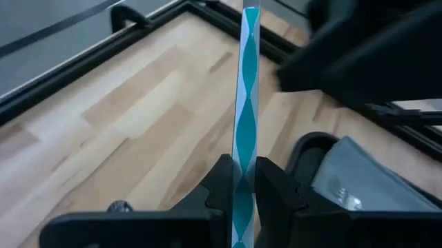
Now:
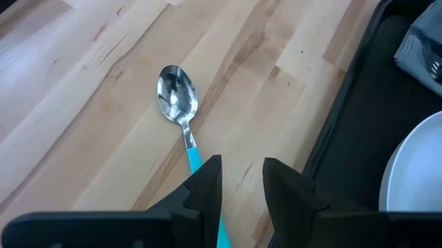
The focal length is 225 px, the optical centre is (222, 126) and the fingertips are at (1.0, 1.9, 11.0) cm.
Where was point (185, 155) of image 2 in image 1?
out of view
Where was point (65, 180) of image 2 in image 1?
out of view
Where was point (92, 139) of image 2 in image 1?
out of view
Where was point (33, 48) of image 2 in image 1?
out of view
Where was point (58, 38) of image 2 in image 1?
[17, 169]
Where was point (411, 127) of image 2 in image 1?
out of view
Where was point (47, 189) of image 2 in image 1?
out of view
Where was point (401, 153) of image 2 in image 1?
out of view
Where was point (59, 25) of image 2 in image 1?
[23, 156]
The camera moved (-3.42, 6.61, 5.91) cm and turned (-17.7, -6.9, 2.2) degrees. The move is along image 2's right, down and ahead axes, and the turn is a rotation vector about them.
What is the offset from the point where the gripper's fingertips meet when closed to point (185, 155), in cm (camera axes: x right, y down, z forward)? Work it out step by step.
In image 1: out of view, so can't triangulate
Depth ≈ 21.9 cm
Right of the camera = (x - centre x) × depth / focal length = (185 - 222) × 21.9 / 225 = -3.6 cm
Down from the camera = (y - centre y) × depth / focal length = (155 - 126) × 21.9 / 225 = 2.8 cm
From the fingertips = (right, down, depth) - fingertips = (-3.6, 2.8, 21.9) - (1.0, 1.9, 11.0) = (-4.6, 0.9, 10.9) cm
Is that point where the fingertips would close? no
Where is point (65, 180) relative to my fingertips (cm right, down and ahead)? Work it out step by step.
In image 1: out of view, so can't triangulate
Depth ≈ 20.0 cm
Right of the camera ≈ -14.2 cm
Down from the camera ≈ 4.9 cm
From the fingertips = (right, down, depth) - fingertips = (-14.2, 4.9, 20.0) - (1.0, 1.9, 11.0) = (-15.2, 3.0, 9.0) cm
Is that point where the fingertips would close? no
